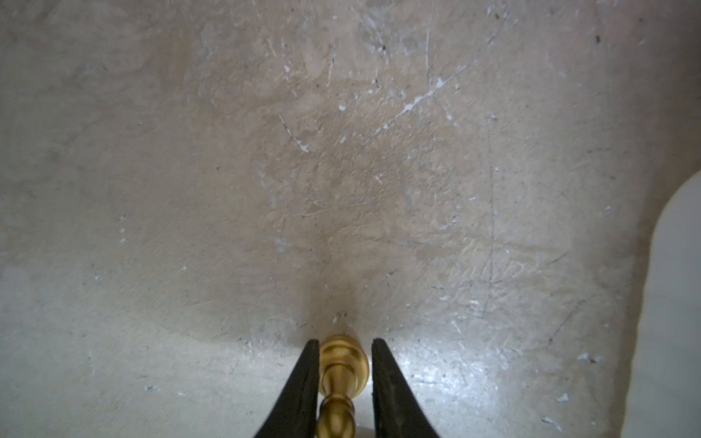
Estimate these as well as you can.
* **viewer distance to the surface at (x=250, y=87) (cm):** 10.5
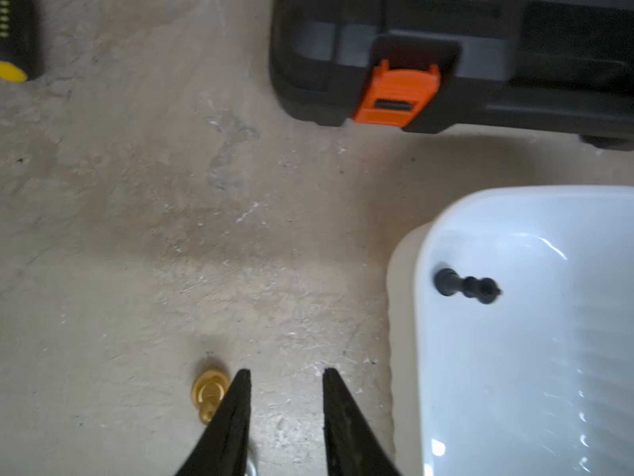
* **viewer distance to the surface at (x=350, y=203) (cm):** 20.3
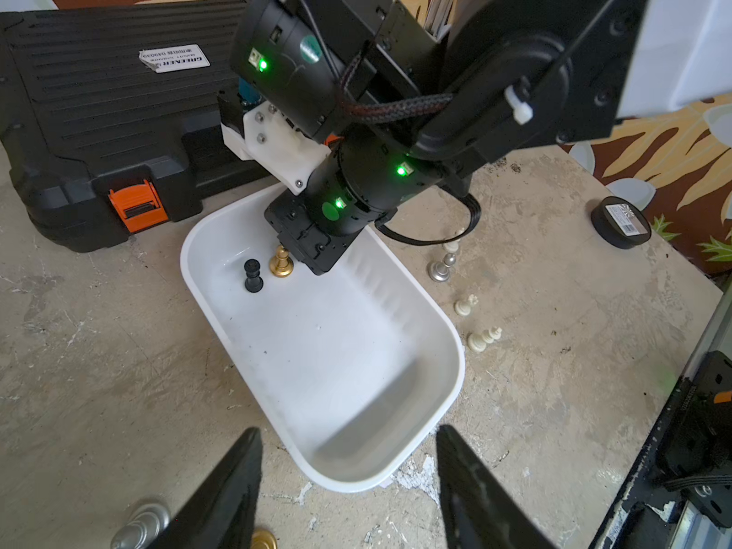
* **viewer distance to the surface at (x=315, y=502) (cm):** 24.9
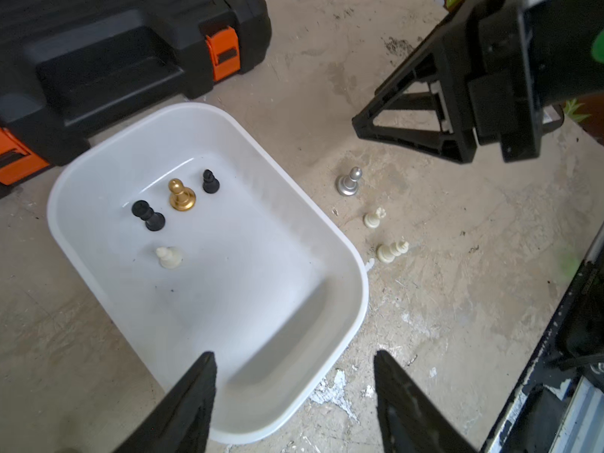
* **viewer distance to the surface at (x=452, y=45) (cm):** 11.5
